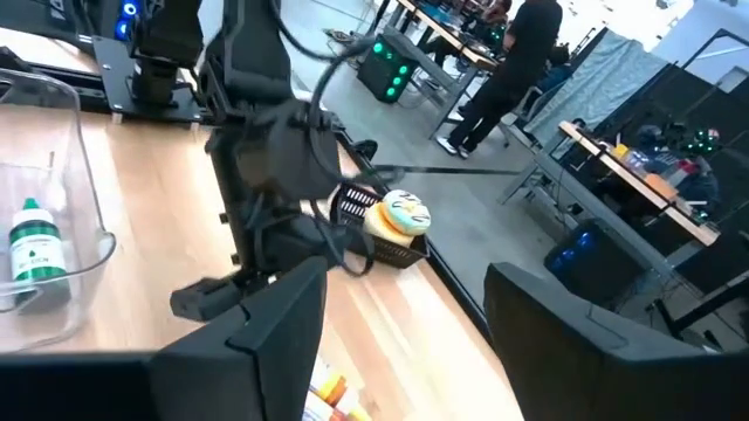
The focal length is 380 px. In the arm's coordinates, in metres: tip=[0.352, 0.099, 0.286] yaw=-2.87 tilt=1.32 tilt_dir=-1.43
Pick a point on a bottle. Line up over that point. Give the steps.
Bottle: pixel (38, 256)
Going straight down, the gripper lands: below the image
Error right in the image ≈ -0.201 m
Error up in the image ≈ 0.156 m
Image right, in the arm's axes = (cos(yaw), sin(yaw)) = (cos(-2.87), sin(-2.87)) = (-0.963, -0.268)
Image up, in the arm's axes = (-sin(yaw), cos(yaw)) = (0.268, -0.963)
Move = error right × image right + error up × image up = -0.201 × (-0.963, -0.268) + 0.156 × (0.268, -0.963) = (0.235, -0.096) m
Target = tip + move = (0.352, 0.099) + (0.235, -0.096) = (0.587, 0.003) m
Distance to move = √(0.235² + (-0.096)²) = 0.254 m
Lined up before moving (within 0.02 m)? 0.254 ≥ 0.02, so no
